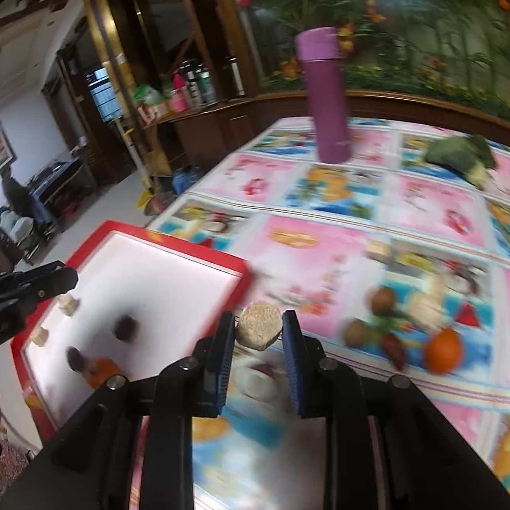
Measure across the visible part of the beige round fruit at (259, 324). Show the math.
Real size ≈ 2.5 cm
Opposite edges: (252, 348), (266, 302)
Size in the image = √((266 - 252)² + (348 - 302)²) = 48 px
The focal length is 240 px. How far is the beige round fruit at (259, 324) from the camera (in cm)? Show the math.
Depth = focal length · real size / size in the image = 240 · 2.5 / 48 = 12.5 cm
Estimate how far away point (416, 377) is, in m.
0.131
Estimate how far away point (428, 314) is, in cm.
14.1
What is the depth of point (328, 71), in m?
0.251
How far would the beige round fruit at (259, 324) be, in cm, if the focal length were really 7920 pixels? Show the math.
Depth = focal length · real size / size in the image = 7920 · 2.5 / 48 = 412.5 cm
